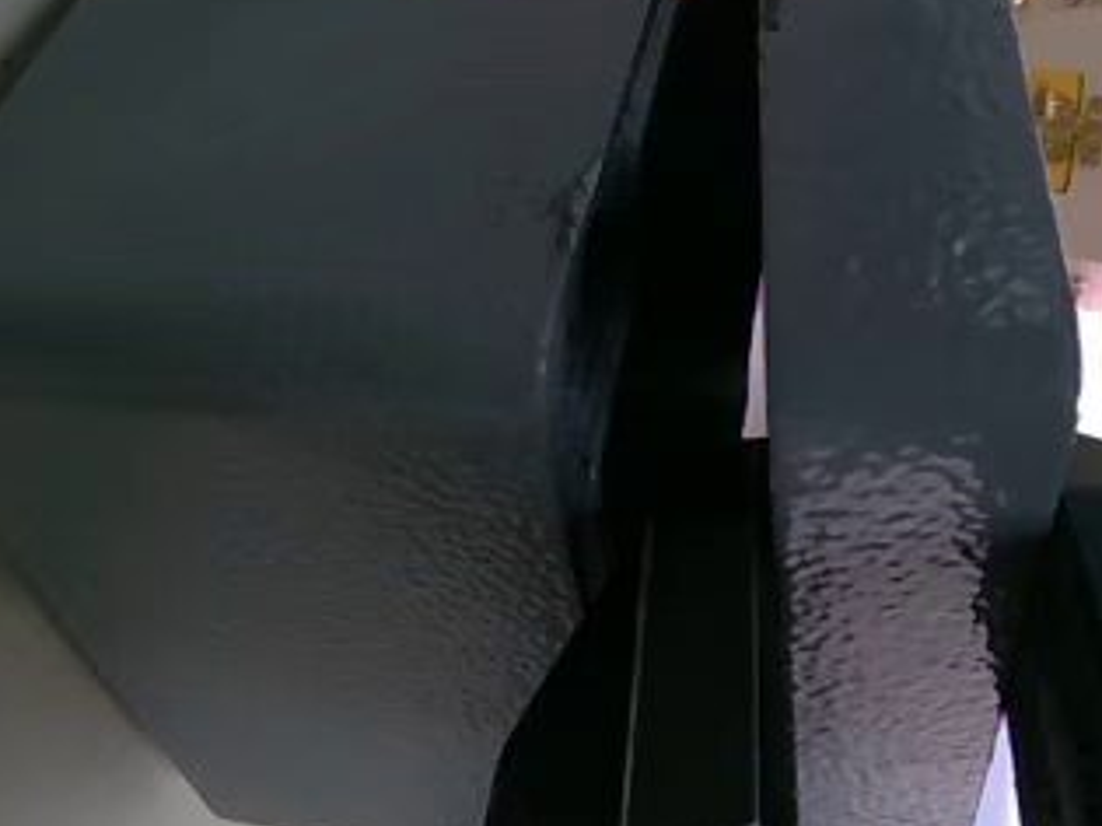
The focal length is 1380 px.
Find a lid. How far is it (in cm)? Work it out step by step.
Position in the image: (911, 222)
Edges: (765, 269), (1062, 259)
Span in the image = sqrt((1062 - 765)**2 + (269 - 259)**2) = 297 px
True span ~ 1.6 cm
Depth = focal length * true span / span in the image = 1380 * 1.6 / 297 = 7.4 cm
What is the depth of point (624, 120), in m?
0.086
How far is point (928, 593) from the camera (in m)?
0.079
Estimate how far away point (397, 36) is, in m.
0.091
